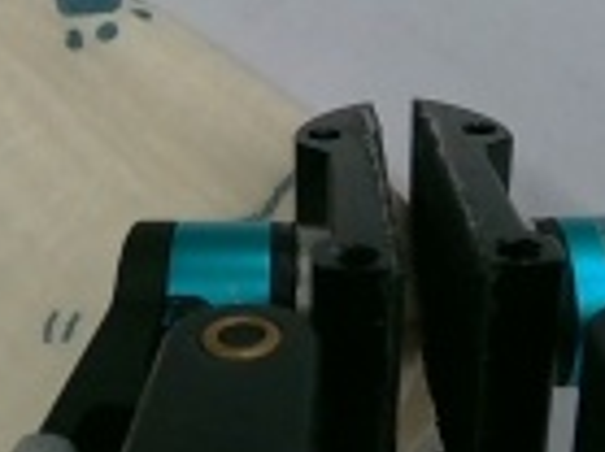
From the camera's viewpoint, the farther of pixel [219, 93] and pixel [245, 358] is pixel [219, 93].
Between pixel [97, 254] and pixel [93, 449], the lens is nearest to pixel [93, 449].
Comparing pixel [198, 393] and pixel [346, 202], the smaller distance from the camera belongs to pixel [198, 393].
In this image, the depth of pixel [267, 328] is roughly 7.1 cm.
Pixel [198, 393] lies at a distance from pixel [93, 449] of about 1.3 cm.
